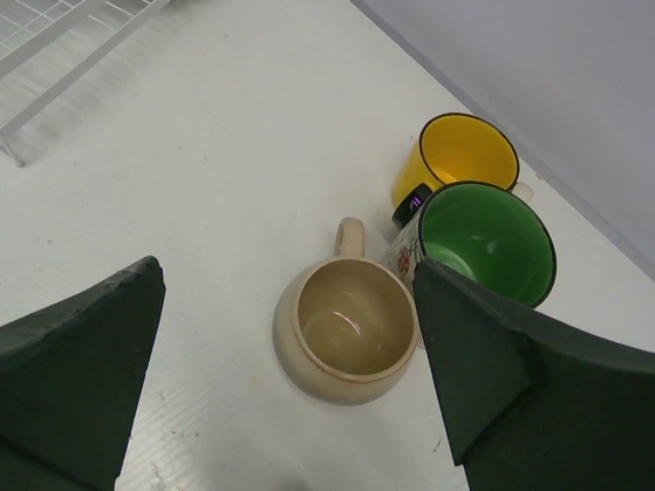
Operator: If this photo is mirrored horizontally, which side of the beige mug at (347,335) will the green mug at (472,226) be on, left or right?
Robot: left
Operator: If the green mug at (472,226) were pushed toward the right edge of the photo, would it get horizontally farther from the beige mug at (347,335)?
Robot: yes
